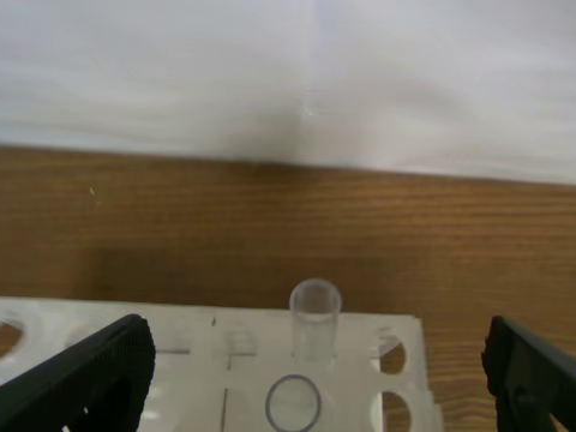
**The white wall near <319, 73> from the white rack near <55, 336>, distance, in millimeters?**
Best guess: 194 mm.

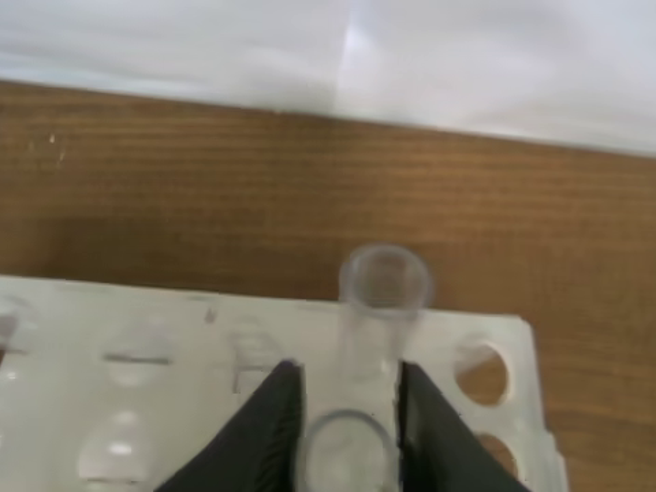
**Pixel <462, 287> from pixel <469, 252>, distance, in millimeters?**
Best guess: 21 mm.

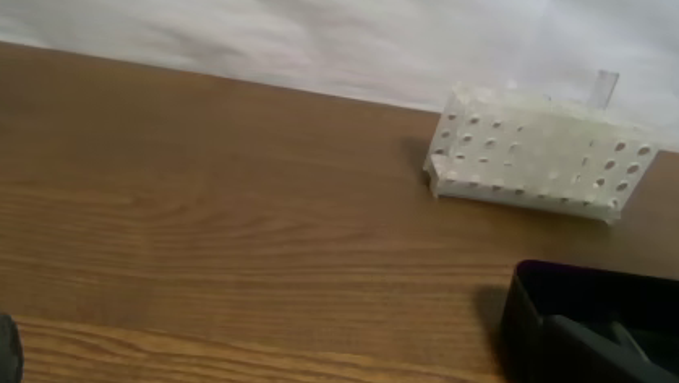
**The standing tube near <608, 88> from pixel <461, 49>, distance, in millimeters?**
Best guess: 190 mm.

